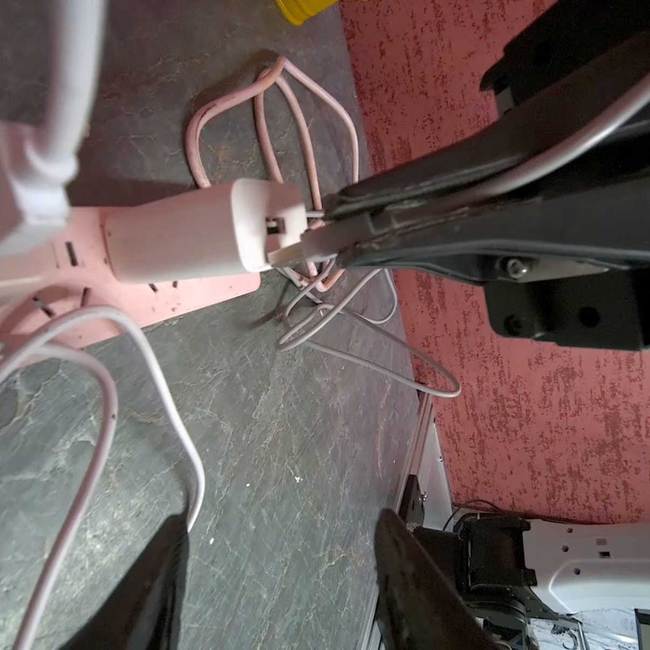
Is the charger closer to the image's left edge than to its right edge?
(a) no (b) yes
Answer:
(b) yes
To push the pink strip off the farther of the photo's left and right edges, which side of it do I poke, left or right?
(a) left (b) right
Answer:
(a) left
Sideways bump of the pink strip with the gripper: trailing edge is right or left, camera view?
(a) left (b) right
Answer:
(b) right
To centre the charger in view, should the wrist camera pan left or right?
(a) left (b) right
Answer:
(a) left
